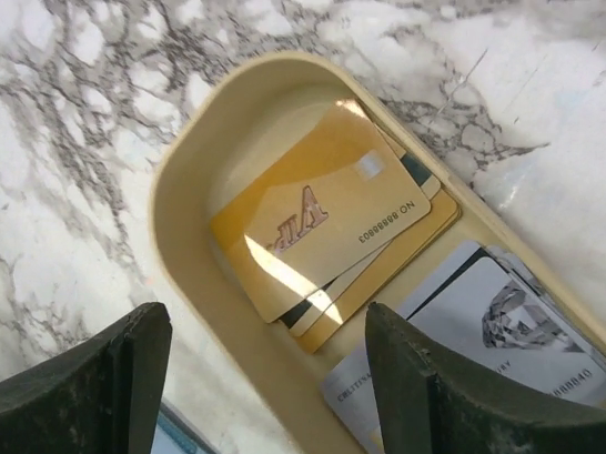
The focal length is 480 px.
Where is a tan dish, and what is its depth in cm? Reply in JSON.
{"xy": [271, 99], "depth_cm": 18.8}
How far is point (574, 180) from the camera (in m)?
0.163
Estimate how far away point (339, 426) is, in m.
0.190
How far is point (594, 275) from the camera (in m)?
0.163
